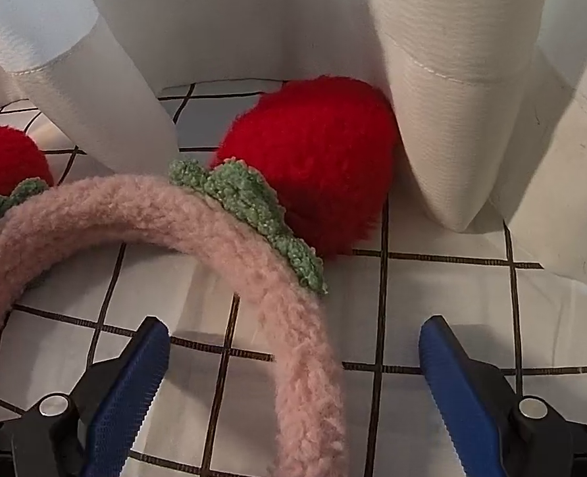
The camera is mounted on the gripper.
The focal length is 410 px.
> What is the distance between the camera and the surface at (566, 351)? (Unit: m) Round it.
Roughly 0.12 meters from the viewpoint.
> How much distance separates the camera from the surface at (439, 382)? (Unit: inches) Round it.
It's about 4 inches away.
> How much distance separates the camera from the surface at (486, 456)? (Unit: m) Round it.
Its depth is about 0.07 meters.
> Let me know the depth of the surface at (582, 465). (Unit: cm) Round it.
6 centimeters, roughly.
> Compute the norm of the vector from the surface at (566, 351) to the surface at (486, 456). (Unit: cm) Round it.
It's about 8 centimeters.
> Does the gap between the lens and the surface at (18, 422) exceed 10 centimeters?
No.
